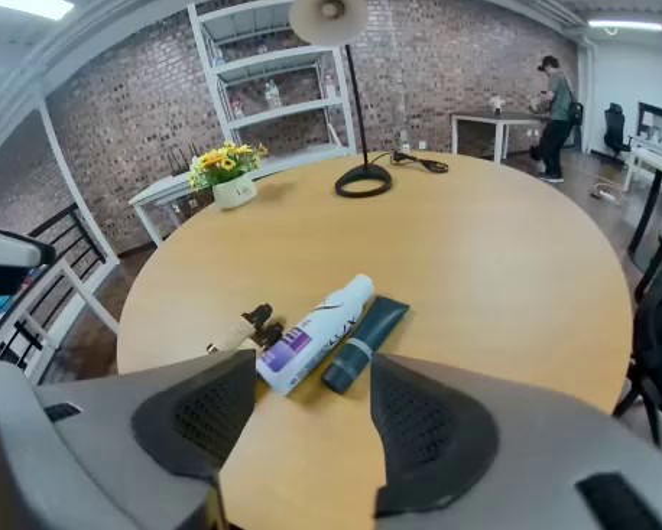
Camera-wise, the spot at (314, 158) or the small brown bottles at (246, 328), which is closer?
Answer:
The small brown bottles at (246, 328)
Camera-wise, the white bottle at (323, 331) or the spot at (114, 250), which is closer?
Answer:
The white bottle at (323, 331)
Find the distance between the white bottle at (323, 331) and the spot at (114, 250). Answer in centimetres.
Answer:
About 360.4 centimetres
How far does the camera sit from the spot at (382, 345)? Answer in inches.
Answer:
About 8.1 inches
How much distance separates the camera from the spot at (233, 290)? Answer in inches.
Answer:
About 12.0 inches
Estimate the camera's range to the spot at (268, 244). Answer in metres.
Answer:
About 0.390 metres
